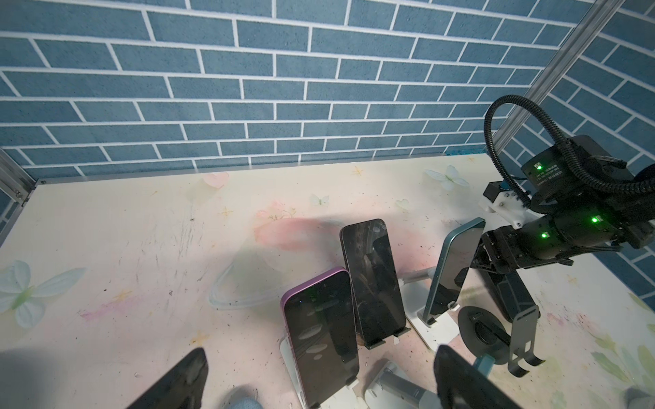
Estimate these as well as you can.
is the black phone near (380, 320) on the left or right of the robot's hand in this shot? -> right
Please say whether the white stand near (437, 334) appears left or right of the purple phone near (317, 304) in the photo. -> right
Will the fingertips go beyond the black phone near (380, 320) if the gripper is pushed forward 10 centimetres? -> no
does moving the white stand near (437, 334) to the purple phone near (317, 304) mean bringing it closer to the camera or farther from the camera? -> closer
